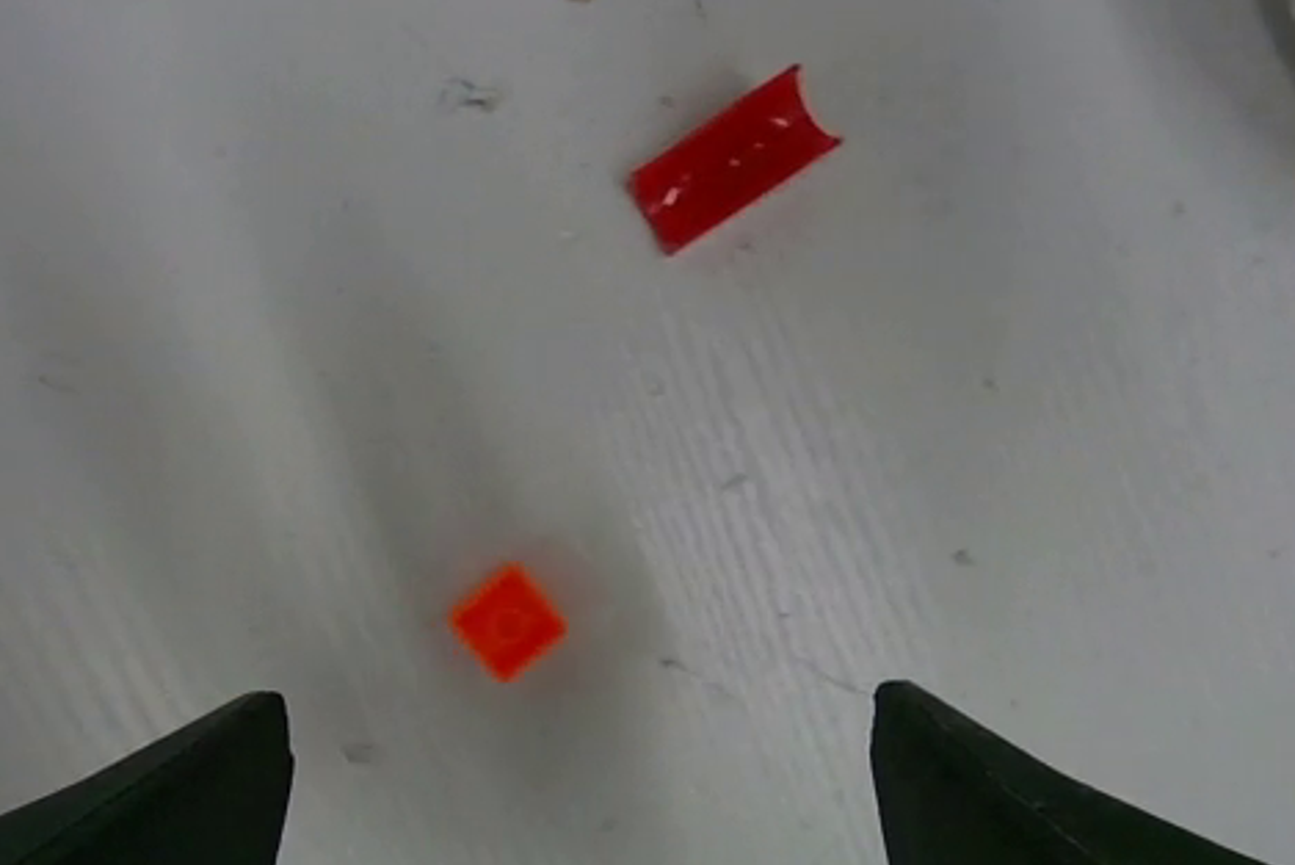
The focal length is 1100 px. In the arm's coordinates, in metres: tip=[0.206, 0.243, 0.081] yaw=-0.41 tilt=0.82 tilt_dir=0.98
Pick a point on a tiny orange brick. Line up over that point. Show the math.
Tiny orange brick: at (506, 623)
Going straight down, the gripper lands at: (538, 654)
Error right in the picture ~ -0.006 m
Error up in the picture ~ 0.005 m
Picture right, in the arm's axes = (cos(yaw), sin(yaw)) = (cos(-0.41), sin(-0.41)) = (0.917, -0.399)
Picture up, in the arm's axes = (-sin(yaw), cos(yaw)) = (0.399, 0.917)
Move = error right * picture right + error up * picture up = -0.006 * (0.917, -0.399) + 0.005 * (0.399, 0.917) = (-0.004, 0.007) m
Target = tip + move = (0.206, 0.243) + (-0.004, 0.007) = (0.202, 0.250) m
Distance to move = sqrt((-0.004)**2 + 0.007**2) = 0.008 m
Lined up to begin with (within 0.02 m)? 0.008 < 0.02, so yes
